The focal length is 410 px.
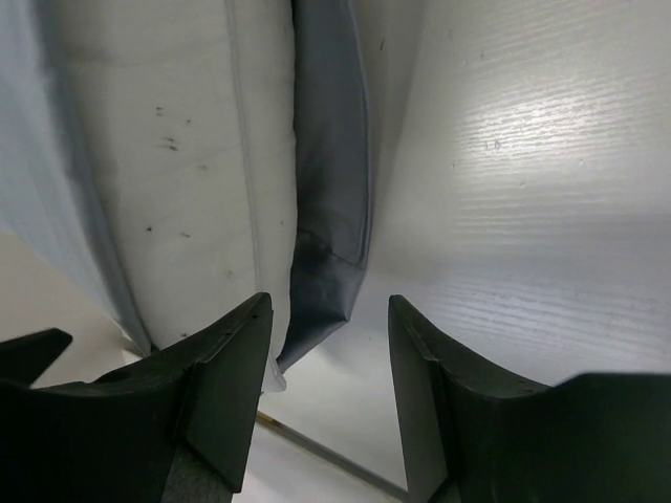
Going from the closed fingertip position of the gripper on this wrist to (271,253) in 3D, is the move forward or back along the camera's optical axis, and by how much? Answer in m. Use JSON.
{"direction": "forward", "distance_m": 0.102}

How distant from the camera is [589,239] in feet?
0.639

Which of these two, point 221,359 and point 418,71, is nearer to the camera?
point 221,359

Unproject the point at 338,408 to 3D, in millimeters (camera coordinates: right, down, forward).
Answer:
(-6, 145, 373)

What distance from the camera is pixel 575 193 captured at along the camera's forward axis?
0.637ft

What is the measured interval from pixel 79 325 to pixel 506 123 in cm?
86.1

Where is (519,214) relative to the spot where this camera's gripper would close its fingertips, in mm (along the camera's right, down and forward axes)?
(98, -37, 66)

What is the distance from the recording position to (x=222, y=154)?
0.205 meters

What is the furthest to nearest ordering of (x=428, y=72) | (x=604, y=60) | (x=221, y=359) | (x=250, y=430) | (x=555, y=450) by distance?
(x=428, y=72) → (x=604, y=60) → (x=250, y=430) → (x=221, y=359) → (x=555, y=450)

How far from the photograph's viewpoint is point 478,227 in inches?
9.19

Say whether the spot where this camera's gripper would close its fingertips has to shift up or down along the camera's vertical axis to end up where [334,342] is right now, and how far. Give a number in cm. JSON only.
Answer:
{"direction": "down", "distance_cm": 6.1}

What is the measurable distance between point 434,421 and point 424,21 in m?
0.219

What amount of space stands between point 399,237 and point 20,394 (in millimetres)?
246

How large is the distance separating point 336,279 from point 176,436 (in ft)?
0.851

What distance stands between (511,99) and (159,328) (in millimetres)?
213

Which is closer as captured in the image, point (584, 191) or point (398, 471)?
point (584, 191)

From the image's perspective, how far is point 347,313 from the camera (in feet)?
1.077

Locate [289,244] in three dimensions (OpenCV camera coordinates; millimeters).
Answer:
(-35, -2, 266)

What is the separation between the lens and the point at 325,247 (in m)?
0.322

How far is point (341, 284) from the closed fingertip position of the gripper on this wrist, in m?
0.173

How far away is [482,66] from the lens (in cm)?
20.8

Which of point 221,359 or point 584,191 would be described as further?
point 584,191

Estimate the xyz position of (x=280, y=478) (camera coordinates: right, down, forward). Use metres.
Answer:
(-0.077, 0.275, 0.488)

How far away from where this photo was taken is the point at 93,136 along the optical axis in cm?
16.4

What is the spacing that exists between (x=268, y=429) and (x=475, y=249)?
356 mm

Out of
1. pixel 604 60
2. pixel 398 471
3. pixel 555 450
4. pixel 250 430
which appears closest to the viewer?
pixel 555 450

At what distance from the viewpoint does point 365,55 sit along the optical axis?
0.257 m
